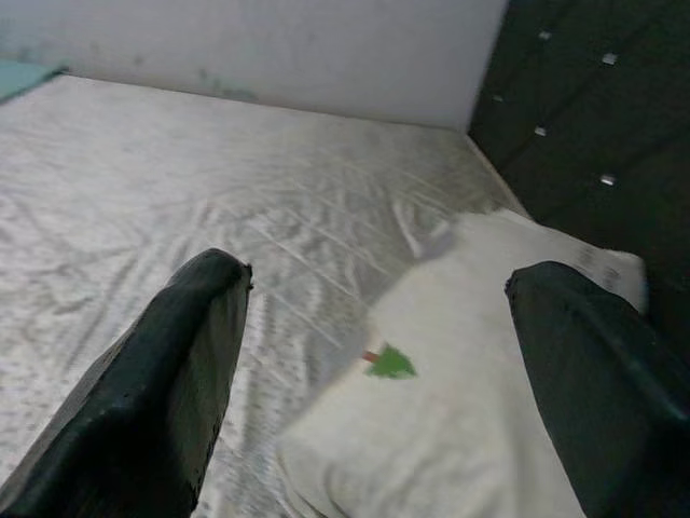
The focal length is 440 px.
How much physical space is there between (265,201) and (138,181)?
0.253 metres

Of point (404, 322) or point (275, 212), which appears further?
point (275, 212)

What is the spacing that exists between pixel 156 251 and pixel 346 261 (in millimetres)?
312

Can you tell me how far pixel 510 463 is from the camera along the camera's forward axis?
13.41 inches

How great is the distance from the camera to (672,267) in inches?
25.68

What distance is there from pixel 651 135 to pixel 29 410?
93.1 centimetres

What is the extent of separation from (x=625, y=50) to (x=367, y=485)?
33.04 inches

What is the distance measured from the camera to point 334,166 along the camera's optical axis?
3.510ft

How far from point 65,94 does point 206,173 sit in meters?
0.562

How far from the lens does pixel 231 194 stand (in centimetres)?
88.7

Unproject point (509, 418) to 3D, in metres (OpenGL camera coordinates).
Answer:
(0.137, -0.134, -0.364)

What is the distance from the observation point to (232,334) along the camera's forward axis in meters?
0.092

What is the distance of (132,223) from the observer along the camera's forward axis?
2.492 ft

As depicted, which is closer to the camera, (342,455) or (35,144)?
(342,455)

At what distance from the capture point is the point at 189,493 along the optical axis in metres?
0.072

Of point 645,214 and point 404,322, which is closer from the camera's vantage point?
point 404,322

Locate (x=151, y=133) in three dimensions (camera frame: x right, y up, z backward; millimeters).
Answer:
(-462, 295, -1064)

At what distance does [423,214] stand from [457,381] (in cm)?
59.6

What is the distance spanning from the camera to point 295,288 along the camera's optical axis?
2.265 ft

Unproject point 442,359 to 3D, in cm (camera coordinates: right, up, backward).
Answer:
(9.2, -9.7, -41.1)

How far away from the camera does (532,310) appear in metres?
0.096

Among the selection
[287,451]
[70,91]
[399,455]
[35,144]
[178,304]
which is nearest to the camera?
[178,304]

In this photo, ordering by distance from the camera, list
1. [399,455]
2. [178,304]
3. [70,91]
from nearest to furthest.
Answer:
[178,304] < [399,455] < [70,91]
